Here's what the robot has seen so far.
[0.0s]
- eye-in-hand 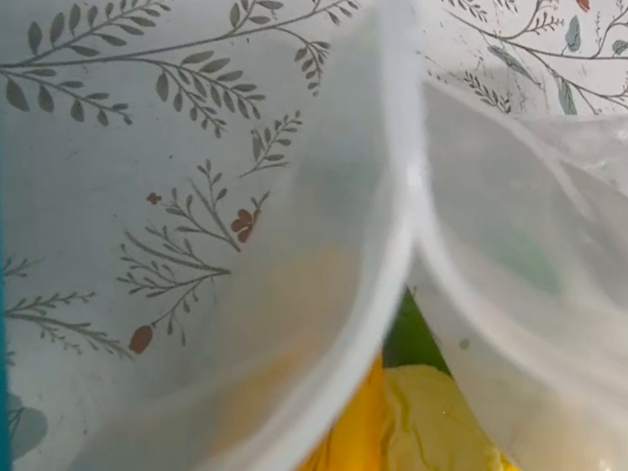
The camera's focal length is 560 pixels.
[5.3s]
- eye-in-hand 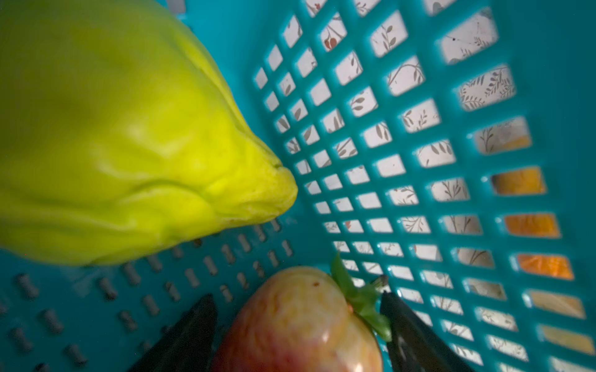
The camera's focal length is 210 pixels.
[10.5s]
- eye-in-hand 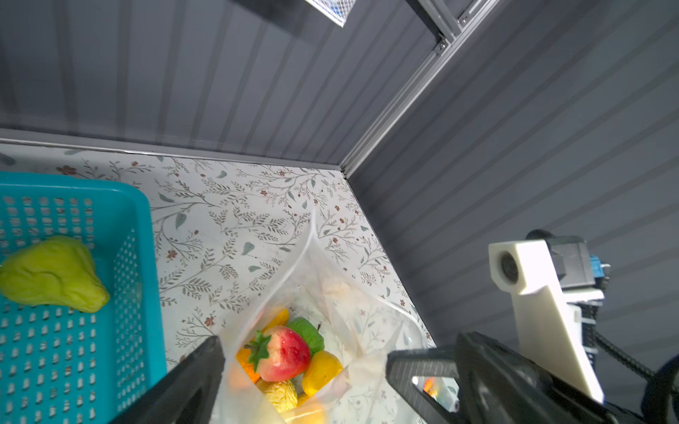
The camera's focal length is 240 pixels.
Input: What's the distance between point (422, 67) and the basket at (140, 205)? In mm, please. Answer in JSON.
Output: {"result_mm": 673}
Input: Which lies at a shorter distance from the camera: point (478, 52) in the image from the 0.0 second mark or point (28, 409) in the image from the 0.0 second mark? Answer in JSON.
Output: {"result": "point (28, 409) in the image from the 0.0 second mark"}
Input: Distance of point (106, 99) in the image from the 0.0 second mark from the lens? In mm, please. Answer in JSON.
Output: {"result_mm": 222}
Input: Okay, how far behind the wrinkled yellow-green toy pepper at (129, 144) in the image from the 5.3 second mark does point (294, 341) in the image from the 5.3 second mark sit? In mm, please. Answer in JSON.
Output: {"result_mm": 27}
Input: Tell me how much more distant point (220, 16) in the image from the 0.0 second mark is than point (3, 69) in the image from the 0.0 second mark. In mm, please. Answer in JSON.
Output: {"result_mm": 34}
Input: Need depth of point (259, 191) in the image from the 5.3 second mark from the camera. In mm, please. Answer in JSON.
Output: {"result_mm": 68}
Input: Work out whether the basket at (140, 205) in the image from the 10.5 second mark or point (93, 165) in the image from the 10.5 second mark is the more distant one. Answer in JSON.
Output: {"result": "point (93, 165) in the image from the 10.5 second mark"}
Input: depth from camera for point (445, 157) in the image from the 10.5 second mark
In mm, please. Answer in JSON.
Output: {"result_mm": 627}
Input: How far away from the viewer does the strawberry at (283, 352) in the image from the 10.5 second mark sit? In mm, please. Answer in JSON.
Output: {"result_mm": 290}
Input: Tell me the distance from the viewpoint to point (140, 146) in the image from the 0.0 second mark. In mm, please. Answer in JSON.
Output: {"result_mm": 223}
